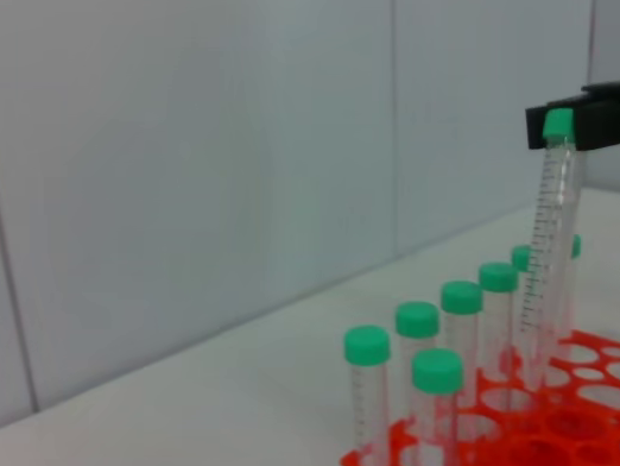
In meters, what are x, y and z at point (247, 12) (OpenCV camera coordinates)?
(-0.049, -0.172, 0.568)

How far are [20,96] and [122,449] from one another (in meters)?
0.24

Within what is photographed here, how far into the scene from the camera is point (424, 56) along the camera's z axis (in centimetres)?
72.0

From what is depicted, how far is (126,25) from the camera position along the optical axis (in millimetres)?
503

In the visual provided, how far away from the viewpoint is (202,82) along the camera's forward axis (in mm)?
554

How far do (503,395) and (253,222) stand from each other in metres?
0.28

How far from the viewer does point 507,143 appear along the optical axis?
0.85m

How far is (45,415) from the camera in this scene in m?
0.51

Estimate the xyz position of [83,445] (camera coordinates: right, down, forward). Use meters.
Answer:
(-0.147, 0.138, 0.470)

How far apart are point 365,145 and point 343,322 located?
177 millimetres

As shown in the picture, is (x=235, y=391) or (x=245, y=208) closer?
(x=235, y=391)

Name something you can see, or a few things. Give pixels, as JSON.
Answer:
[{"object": "held tube", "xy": [548, 246]}, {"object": "rack", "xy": [615, 407]}]

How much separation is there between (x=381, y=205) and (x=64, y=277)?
332mm

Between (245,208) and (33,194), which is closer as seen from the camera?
(33,194)

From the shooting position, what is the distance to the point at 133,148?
1.732 feet

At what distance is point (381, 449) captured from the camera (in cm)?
34.1

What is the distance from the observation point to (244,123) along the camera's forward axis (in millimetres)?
590

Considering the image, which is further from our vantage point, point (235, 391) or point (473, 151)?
point (473, 151)
